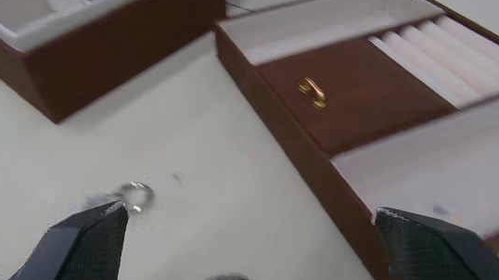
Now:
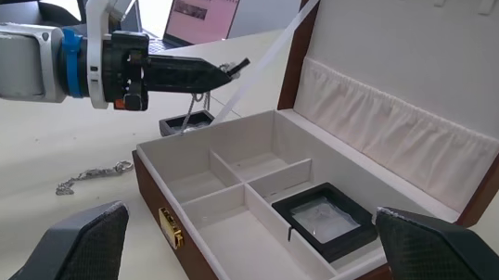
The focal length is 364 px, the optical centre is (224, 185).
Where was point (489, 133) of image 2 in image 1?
out of view
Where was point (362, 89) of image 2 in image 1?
out of view
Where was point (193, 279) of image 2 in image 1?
out of view
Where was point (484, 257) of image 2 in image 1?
on the gripper
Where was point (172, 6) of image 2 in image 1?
out of view
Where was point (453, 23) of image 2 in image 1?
out of view
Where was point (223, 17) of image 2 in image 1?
out of view
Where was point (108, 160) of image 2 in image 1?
out of view
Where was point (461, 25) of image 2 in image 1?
out of view
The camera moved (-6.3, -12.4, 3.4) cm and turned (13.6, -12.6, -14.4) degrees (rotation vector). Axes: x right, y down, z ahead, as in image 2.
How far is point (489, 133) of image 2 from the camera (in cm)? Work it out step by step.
Match in image 1: out of view, so can't triangulate
Depth by eye: about 24.4 cm
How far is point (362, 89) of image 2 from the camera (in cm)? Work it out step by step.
Match in image 1: out of view, so can't triangulate
Depth by eye: about 32.7 cm
